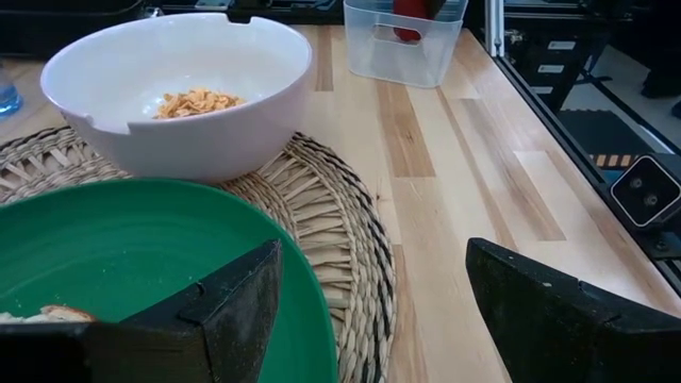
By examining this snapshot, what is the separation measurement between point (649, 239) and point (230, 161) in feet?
1.05

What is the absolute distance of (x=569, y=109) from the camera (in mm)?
1952

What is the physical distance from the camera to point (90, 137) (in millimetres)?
209

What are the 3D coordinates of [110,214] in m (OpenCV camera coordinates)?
(-0.156, 0.013, 0.227)

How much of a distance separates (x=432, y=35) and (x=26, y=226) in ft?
1.30

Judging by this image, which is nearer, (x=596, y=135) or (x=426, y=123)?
(x=426, y=123)

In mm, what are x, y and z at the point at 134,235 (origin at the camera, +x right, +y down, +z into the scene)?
(-140, 27, 228)

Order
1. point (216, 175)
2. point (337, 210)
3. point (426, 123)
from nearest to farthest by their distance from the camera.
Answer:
point (216, 175), point (337, 210), point (426, 123)

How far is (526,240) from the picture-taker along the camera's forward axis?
264mm

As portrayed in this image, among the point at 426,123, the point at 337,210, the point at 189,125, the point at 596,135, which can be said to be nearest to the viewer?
the point at 189,125

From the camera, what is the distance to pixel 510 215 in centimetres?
28.3

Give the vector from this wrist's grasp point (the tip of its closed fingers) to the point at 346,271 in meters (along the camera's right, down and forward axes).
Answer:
(-0.009, 0.033, 0.126)

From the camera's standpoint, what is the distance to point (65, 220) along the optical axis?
0.22 meters

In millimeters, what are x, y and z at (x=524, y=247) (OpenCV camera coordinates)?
(137, 40, 260)

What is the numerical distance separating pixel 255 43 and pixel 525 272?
31.2cm

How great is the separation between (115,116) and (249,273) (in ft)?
0.88

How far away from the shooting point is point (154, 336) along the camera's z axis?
46mm

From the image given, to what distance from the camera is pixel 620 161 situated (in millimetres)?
1627

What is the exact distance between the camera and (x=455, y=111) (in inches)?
15.49

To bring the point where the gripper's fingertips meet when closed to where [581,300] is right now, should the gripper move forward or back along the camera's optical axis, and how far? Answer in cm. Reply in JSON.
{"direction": "back", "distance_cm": 4.5}

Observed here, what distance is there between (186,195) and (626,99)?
264.0cm

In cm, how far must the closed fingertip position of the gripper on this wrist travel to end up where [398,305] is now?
12.8

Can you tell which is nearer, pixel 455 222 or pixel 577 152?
pixel 455 222

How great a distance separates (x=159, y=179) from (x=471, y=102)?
34.4 cm

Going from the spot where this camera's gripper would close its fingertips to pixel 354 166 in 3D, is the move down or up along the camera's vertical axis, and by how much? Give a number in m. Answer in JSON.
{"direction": "up", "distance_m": 0.045}

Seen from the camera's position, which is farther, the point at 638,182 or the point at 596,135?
the point at 596,135

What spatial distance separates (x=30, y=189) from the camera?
0.906 feet
